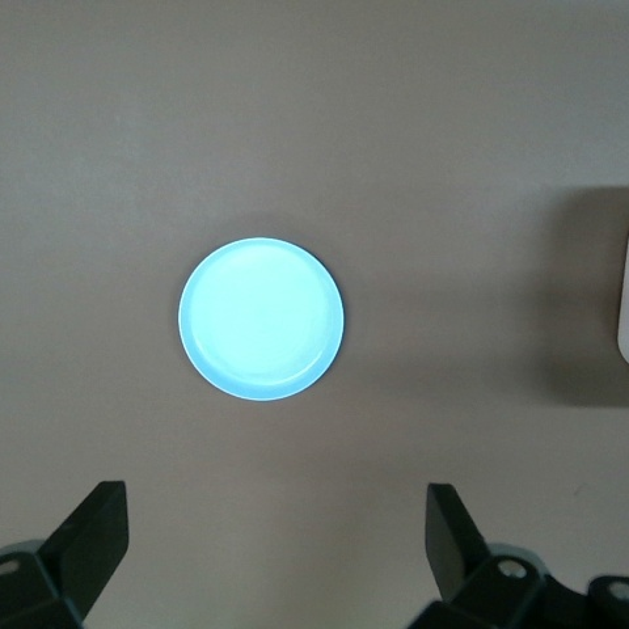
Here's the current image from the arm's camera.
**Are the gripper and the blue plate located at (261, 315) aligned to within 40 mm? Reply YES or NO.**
NO

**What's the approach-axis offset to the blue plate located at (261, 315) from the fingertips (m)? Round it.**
0.43 m

